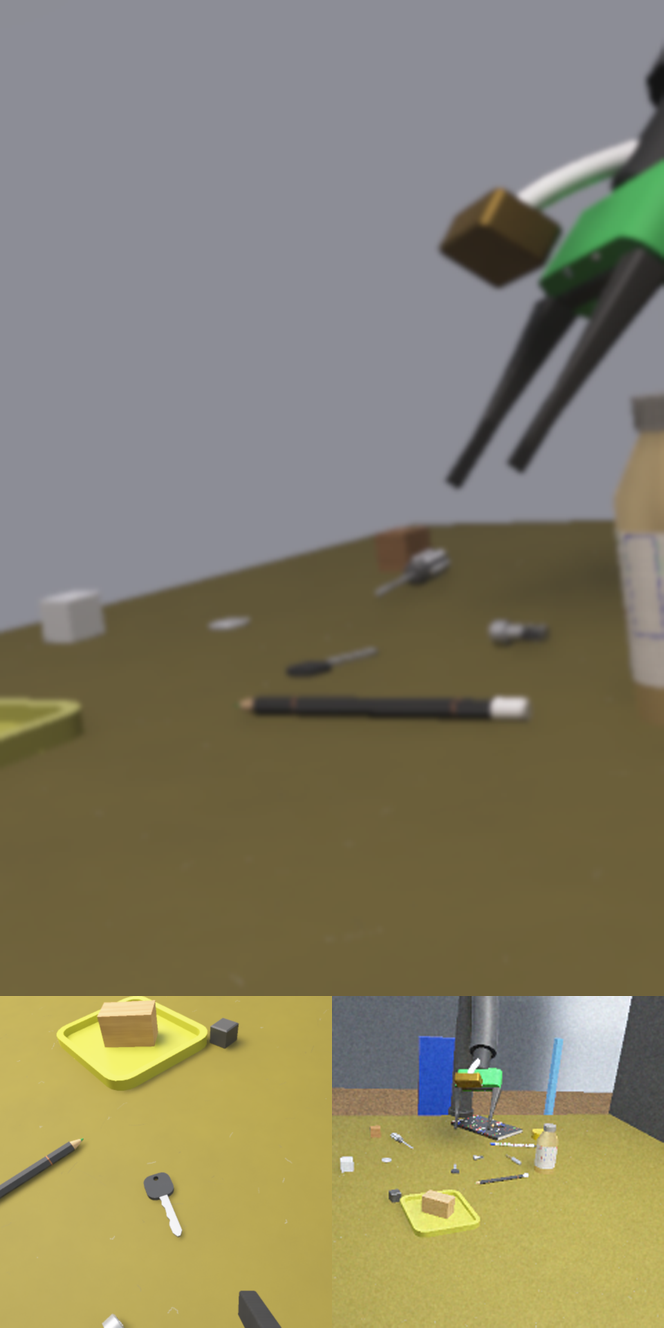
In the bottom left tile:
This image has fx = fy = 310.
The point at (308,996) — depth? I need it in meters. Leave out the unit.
0.380
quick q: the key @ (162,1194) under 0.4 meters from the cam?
yes
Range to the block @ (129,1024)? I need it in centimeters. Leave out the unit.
31.8
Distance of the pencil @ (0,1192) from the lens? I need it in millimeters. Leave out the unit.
223
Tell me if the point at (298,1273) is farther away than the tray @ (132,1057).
no
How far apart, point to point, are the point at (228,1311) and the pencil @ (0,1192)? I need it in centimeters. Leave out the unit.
17.7
